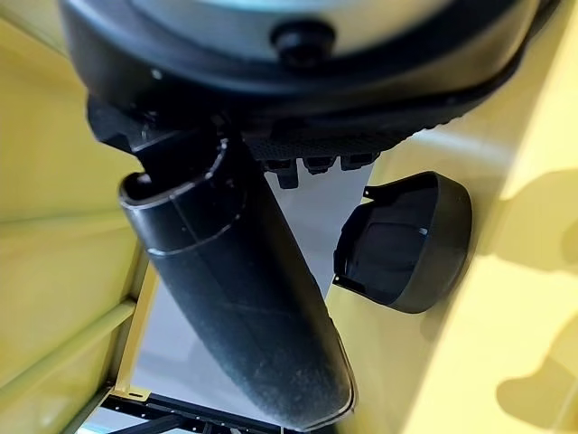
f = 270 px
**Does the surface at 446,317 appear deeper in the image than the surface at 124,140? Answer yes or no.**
Yes.

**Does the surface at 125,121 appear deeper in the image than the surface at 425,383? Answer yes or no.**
No.

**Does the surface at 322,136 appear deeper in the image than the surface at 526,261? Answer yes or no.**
No.

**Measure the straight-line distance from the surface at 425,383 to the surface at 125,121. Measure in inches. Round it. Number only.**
11

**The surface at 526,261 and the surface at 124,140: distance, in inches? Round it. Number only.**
9

